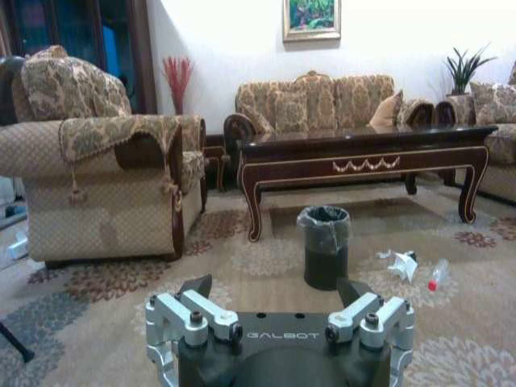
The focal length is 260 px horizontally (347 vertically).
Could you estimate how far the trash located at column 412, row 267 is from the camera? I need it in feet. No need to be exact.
It's about 4 feet away.
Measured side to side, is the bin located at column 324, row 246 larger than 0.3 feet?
yes
